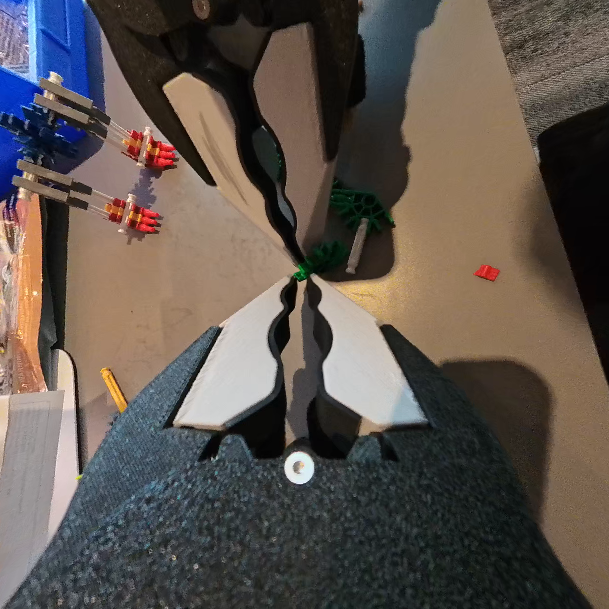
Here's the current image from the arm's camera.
what depth is the blue bin near x=66, y=49 at
Roughly is fine.
Roughly 24 cm.

Depth to the green connector near x=324, y=255, please. Roughly is fine.
Roughly 15 cm.

The white rod near x=357, y=244 is how far from the red chip near x=487, y=272? Roughly is fine.
Roughly 7 cm.

Please compute the straight-line distance between the green connector near x=324, y=255 and pixel x=41, y=346. Roughly is fine.
Roughly 30 cm.

For the log: distance between pixel x=590, y=204 and the blue bin near x=66, y=49? Roughly is fine.
Roughly 46 cm.

